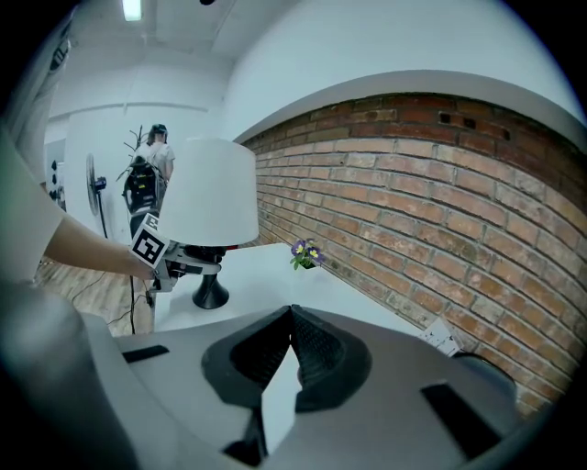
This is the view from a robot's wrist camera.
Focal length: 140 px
point <350, 254> to the table lamp at <209, 197> straight line (centimeters) = 47.3
point <387, 215> vs the table lamp at <209, 197> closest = table lamp at <209, 197>
distance from camera to point <278, 303> (centimeters) = 37.4
point <260, 211> behind point <223, 158> (depth) (centimeters) = 80.3
true distance point <260, 211> to point <401, 184> (centimeters) = 87.1
